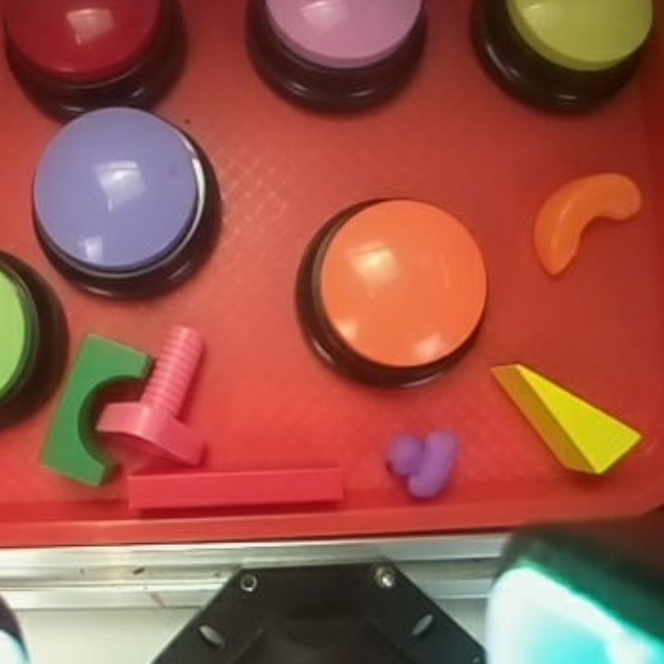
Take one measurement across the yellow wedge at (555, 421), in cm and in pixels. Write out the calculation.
Actual span ~ 2.5 cm
Edges: (544, 441), (571, 394)
Span in pixels = sqrt((571 - 544)**2 + (441 - 394)**2) = 54 px
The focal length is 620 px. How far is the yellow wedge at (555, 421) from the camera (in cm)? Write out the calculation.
Distance = focal length * actual span / span in pixels = 620 * 2.5 / 54 = 28.7 cm
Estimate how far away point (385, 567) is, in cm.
28.7
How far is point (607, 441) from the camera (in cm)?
27.7
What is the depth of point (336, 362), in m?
0.291
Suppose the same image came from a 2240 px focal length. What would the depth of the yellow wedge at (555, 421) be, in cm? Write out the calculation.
Distance = focal length * actual span / span in pixels = 2240 * 2.5 / 54 = 103.7 cm
